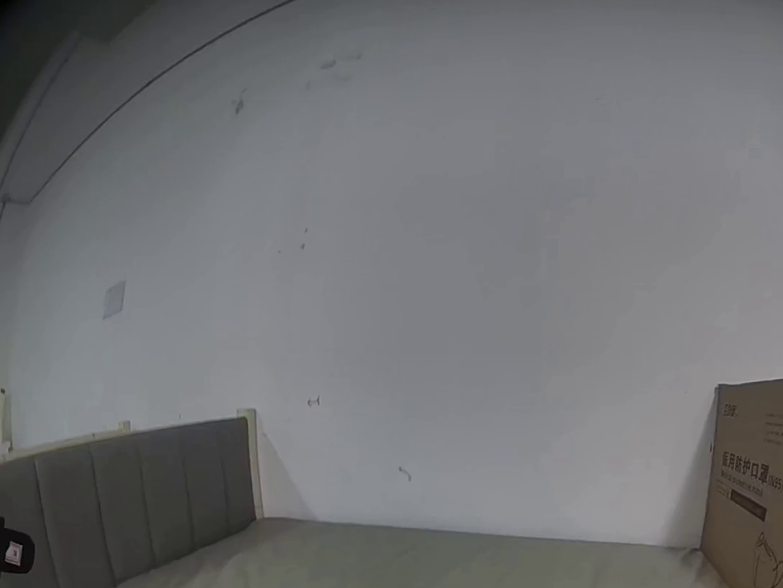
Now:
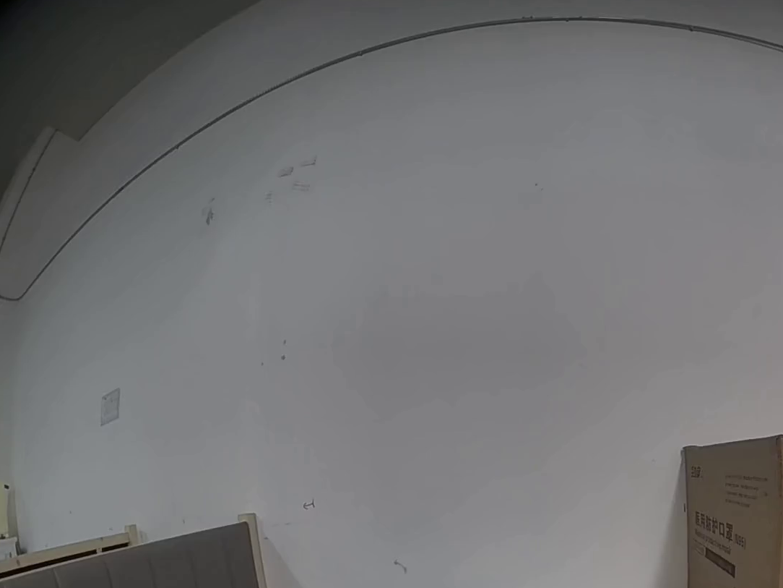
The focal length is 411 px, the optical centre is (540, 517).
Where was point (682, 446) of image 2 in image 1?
[716, 384]
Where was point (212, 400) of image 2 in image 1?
[222, 291]
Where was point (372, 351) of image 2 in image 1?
[399, 246]
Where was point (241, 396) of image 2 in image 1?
[253, 287]
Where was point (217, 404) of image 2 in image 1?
[226, 295]
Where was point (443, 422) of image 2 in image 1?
[469, 325]
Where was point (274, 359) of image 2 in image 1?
[292, 250]
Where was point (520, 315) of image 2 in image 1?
[564, 225]
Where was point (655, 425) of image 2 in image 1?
[692, 357]
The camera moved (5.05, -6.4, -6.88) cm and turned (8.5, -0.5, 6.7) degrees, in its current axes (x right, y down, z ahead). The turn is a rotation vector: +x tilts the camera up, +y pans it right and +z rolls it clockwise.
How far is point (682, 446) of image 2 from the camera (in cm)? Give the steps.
Same point in image 1: (716, 384)
Lens distortion: too large to triangulate
Estimated depth ≈ 121.8 cm
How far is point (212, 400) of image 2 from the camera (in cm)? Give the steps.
Same point in image 1: (222, 291)
Lens distortion: too large to triangulate
Estimated depth ≈ 127.4 cm
